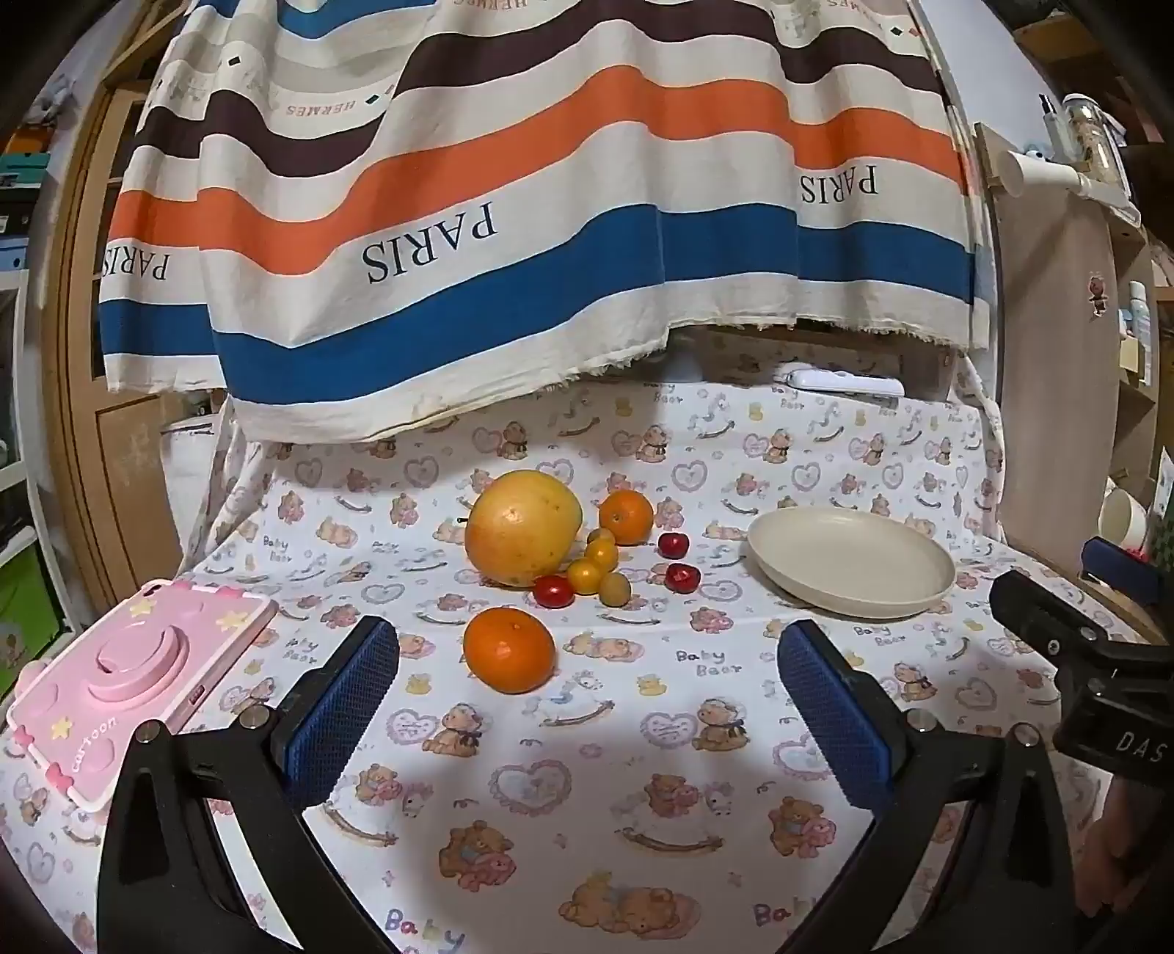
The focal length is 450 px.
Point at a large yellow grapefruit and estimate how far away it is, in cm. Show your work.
Position in the image: (523, 525)
Edges: (492, 580), (549, 476)
Apparent size = √((549 - 492)² + (580 - 476)²) = 119 px
Actual size ≈ 8.6 cm
Distance = focal length · actual size / apparent size = 450 · 8.6 / 119 = 32.5 cm
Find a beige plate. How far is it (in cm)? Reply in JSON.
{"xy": [845, 561], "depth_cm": 35.1}
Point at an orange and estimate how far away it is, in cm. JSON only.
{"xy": [507, 643], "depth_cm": 21.8}
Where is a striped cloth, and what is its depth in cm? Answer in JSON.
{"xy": [385, 216], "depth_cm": 30.2}
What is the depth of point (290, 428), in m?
0.32
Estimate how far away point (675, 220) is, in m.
0.34
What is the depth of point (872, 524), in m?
0.39
